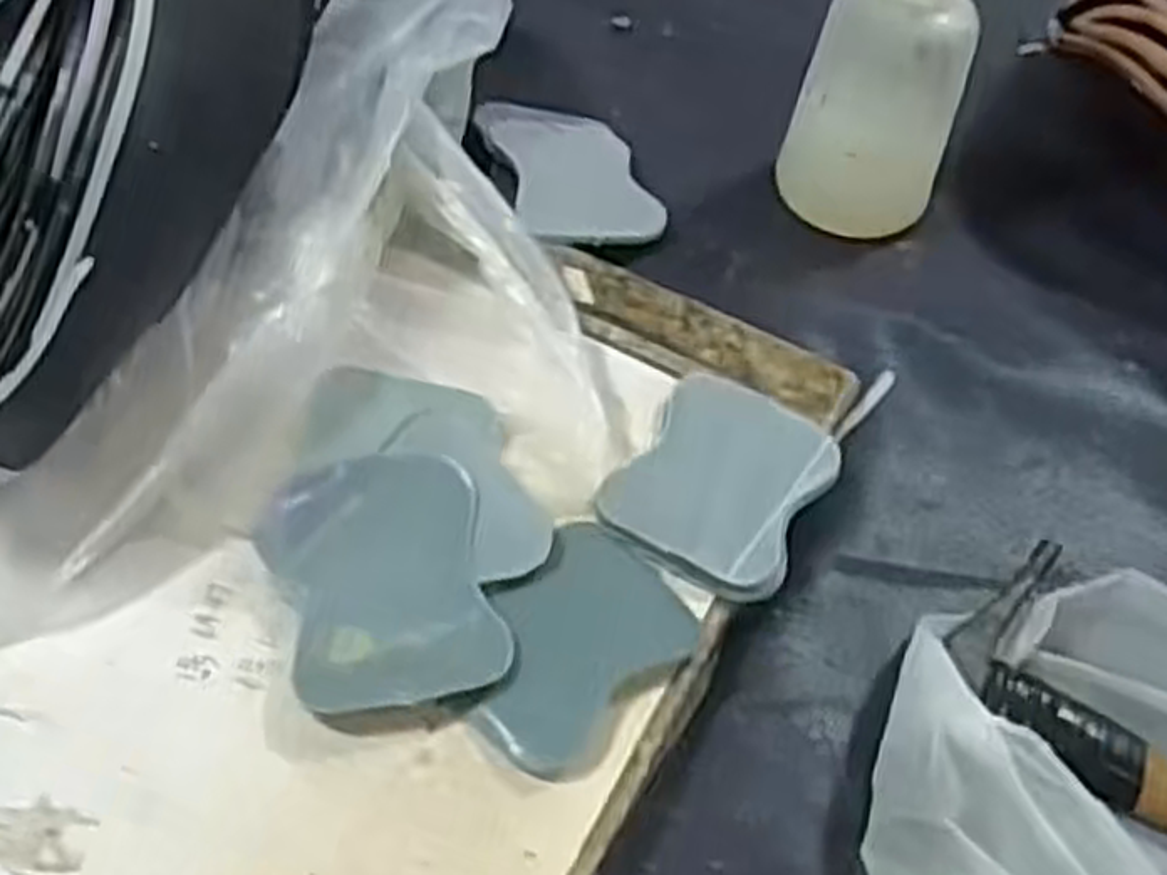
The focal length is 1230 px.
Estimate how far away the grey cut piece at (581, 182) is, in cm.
50.1
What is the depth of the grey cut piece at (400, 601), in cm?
34.6
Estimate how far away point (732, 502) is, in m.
0.40
